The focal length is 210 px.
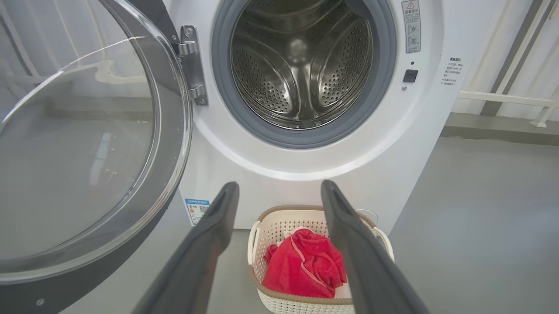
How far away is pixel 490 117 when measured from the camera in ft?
4.85

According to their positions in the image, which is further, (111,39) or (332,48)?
(332,48)

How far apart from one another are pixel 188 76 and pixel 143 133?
163mm

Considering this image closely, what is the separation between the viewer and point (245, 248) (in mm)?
631

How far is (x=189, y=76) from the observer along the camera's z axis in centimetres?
40.5

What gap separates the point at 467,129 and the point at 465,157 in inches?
11.66

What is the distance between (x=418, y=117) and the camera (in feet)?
1.40

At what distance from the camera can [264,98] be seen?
82.3 cm

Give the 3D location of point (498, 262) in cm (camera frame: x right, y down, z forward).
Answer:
(65.6, 28.5, 61.2)

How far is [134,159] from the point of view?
302 mm

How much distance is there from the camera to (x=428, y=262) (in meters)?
0.61

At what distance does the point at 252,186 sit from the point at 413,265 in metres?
0.52

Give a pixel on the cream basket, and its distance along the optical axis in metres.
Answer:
[279,222], 0.587 metres

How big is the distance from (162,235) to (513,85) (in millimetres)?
2106

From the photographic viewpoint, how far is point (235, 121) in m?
0.47

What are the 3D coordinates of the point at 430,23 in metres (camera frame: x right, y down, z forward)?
(0.253, -0.250, 0.348)

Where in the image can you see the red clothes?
[305, 270]

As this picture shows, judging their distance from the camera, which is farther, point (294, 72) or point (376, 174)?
point (294, 72)

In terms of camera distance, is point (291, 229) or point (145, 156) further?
point (291, 229)
